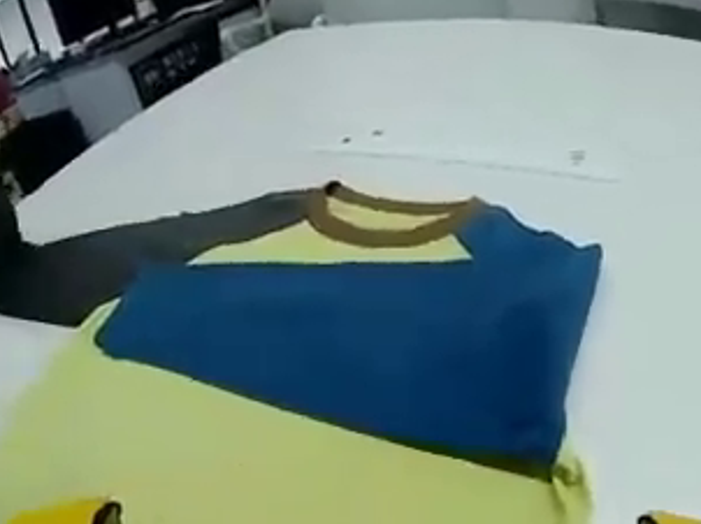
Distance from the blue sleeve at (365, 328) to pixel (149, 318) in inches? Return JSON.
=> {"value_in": 6}
